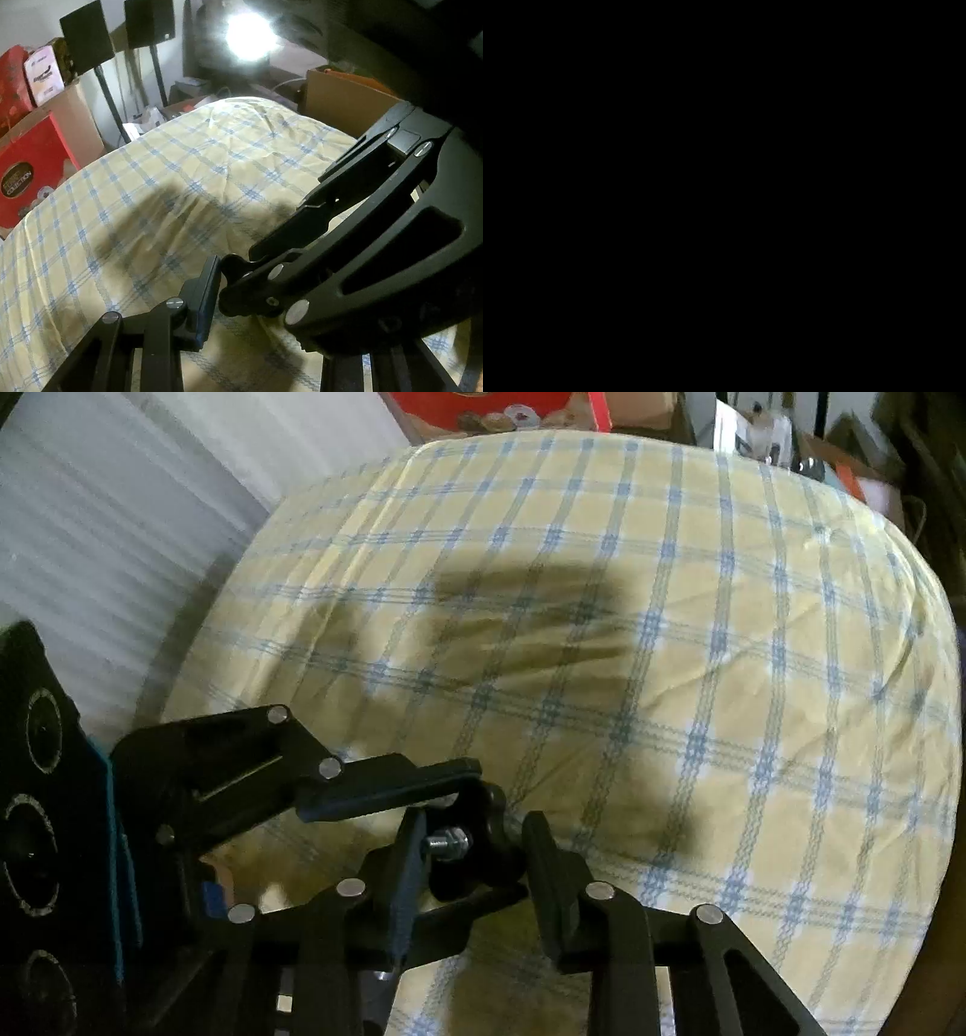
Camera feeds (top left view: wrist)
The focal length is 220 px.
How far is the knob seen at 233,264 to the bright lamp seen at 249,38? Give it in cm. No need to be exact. 65 cm
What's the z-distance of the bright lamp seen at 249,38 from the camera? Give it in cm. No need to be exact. 53 cm
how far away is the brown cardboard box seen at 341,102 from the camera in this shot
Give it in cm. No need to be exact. 27 cm
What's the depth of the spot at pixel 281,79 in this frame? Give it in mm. 503 mm
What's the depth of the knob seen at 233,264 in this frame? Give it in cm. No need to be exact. 12 cm
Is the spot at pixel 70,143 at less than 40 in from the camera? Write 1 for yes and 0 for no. 1
